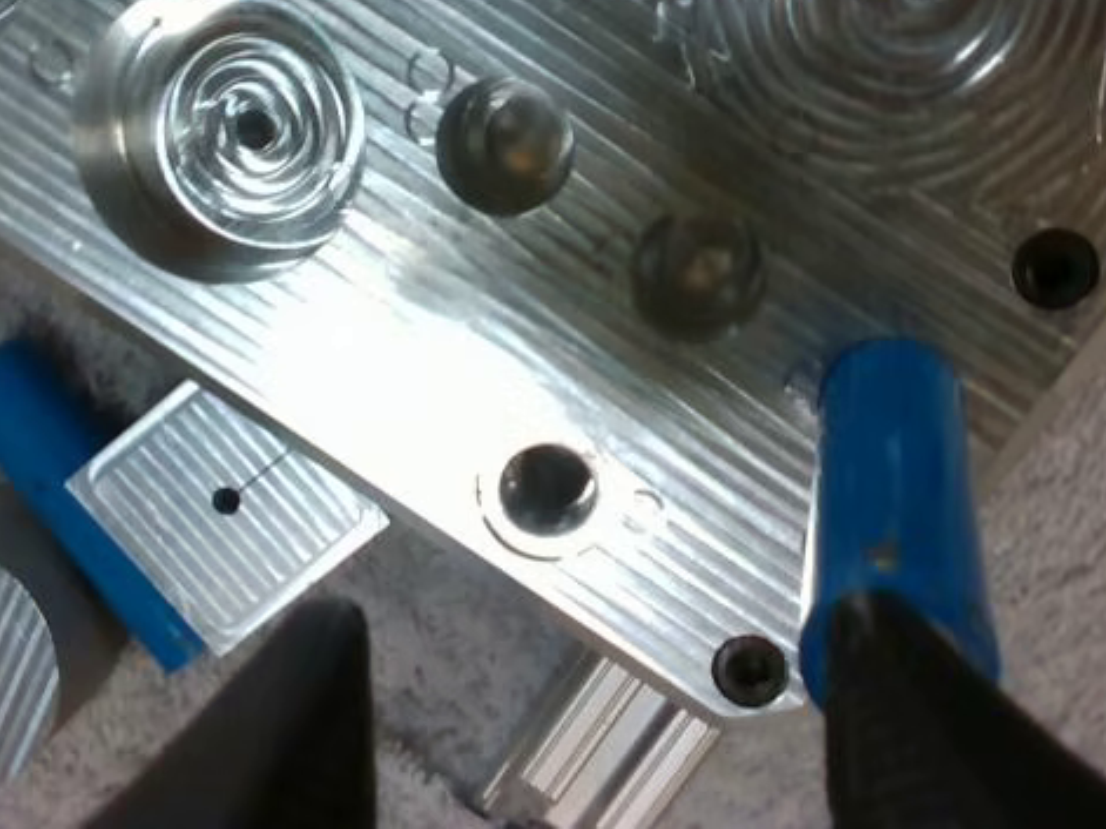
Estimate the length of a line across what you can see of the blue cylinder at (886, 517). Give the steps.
Real span ≈ 1.8 cm
Endpoints: (810, 528), (973, 505)
Span in the image = sqrt((973 - 810)^2 + (528 - 505)^2) = 165 px
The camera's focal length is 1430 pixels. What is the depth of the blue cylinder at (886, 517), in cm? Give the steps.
Distance from the camera = focal length * real span / span in the image = 1430 * 1.8 / 165 = 15.6 cm
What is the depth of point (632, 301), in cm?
19.2
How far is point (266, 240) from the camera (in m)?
0.199
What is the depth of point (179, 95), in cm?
19.9
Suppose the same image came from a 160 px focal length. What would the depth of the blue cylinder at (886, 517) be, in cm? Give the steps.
Distance from the camera = focal length * real span / span in the image = 160 * 1.8 / 165 = 1.7 cm
